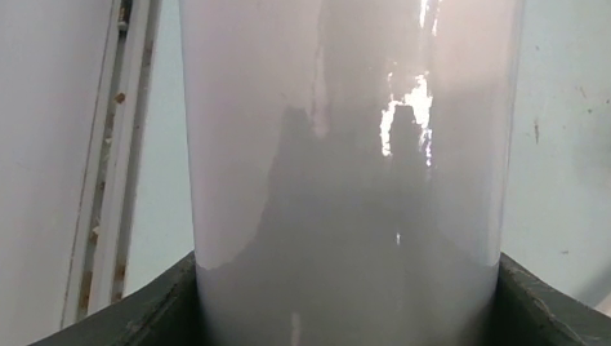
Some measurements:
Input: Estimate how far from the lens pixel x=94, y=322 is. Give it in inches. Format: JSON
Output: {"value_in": 3.7}
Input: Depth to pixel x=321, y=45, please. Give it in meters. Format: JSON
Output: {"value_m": 0.081}
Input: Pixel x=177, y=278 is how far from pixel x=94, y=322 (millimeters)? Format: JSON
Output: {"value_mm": 24}
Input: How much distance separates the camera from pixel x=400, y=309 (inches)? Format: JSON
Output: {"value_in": 3.5}
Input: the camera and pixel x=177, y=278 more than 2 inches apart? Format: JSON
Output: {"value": true}
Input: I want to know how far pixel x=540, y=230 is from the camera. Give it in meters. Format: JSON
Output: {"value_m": 0.403}
